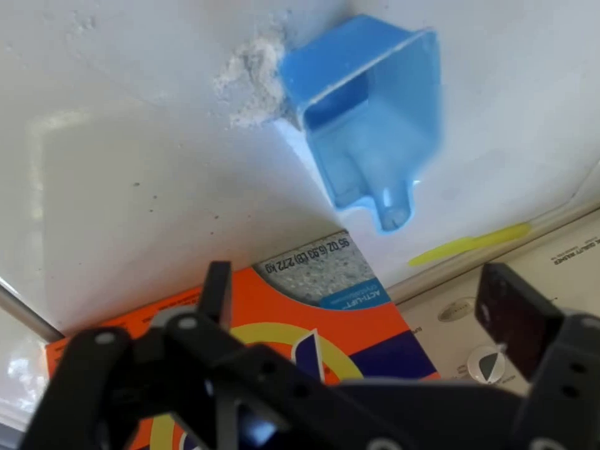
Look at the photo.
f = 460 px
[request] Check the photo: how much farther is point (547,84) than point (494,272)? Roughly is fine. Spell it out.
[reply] seventeen centimetres
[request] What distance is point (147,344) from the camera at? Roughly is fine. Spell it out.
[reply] eleven centimetres
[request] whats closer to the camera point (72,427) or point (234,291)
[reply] point (72,427)
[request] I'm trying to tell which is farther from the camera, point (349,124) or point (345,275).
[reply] point (345,275)
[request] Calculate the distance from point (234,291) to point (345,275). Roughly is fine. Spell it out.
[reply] eight centimetres
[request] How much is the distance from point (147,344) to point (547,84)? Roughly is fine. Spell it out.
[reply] thirty-three centimetres
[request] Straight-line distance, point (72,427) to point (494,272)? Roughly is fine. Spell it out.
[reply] thirteen centimetres
